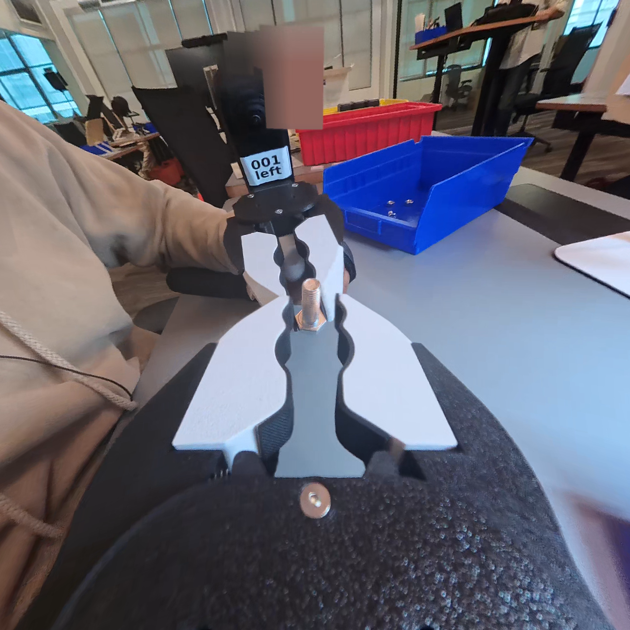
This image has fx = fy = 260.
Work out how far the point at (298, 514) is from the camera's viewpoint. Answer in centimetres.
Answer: 4.8 cm
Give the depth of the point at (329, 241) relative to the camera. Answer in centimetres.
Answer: 18.6 cm
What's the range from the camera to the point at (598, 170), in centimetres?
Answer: 257.6 cm
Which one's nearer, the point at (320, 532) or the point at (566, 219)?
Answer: The point at (320, 532)
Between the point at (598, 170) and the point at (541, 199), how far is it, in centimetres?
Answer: 334.9 cm
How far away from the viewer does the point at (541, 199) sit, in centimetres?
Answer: 49.5 cm
